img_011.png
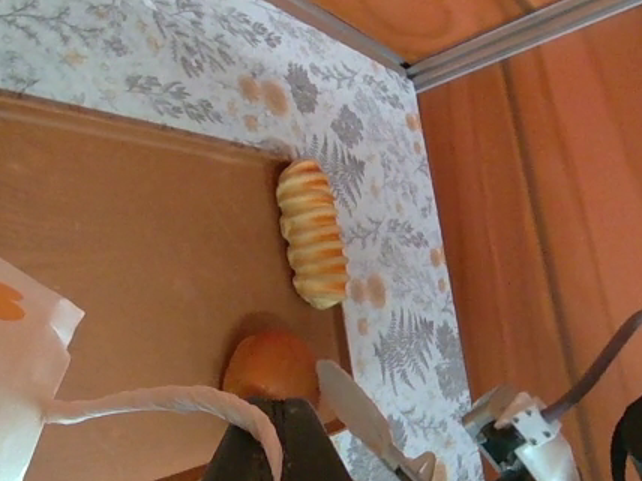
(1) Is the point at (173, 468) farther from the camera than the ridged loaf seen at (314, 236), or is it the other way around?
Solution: the ridged loaf seen at (314, 236)
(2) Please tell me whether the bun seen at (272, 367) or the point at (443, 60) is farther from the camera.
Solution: the point at (443, 60)
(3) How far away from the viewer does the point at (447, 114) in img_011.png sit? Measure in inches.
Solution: around 37.2 in
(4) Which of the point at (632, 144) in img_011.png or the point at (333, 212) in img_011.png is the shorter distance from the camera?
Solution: the point at (333, 212) in img_011.png
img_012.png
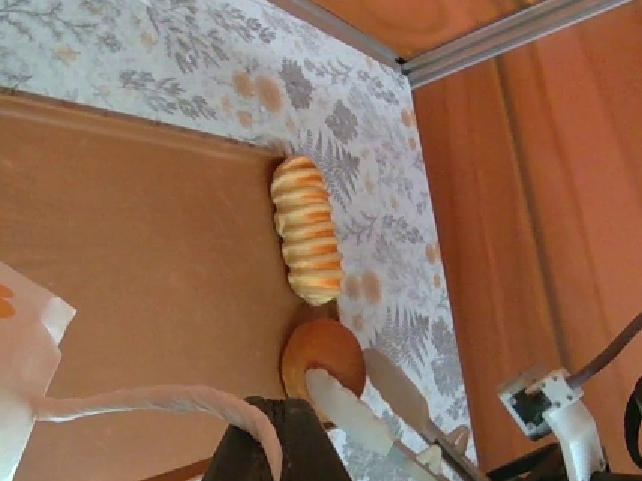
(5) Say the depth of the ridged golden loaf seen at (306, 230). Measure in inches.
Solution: around 21.9 in
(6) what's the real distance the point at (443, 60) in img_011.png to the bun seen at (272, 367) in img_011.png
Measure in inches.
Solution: around 25.1 in
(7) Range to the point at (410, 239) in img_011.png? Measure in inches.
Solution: around 31.3 in
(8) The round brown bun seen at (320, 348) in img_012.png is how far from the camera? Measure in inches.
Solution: around 20.8 in
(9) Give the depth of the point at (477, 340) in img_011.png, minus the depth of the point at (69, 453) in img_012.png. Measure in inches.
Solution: 20.7 in
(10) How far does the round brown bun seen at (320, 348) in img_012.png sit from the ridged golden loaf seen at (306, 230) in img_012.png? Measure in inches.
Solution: around 4.3 in
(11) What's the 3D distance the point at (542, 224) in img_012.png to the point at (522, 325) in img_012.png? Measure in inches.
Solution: around 5.7 in
